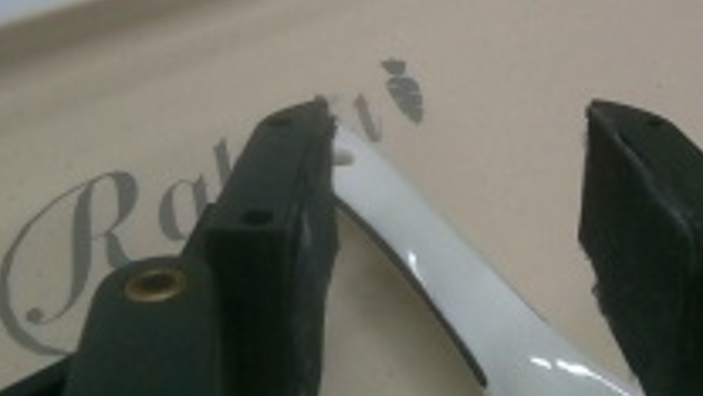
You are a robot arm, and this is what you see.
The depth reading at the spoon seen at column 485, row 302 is 13.5 cm.
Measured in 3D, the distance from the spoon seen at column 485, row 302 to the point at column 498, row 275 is 0.9 cm.
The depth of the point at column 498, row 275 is 14.1 cm.
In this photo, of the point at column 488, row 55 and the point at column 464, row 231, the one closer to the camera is the point at column 464, row 231.
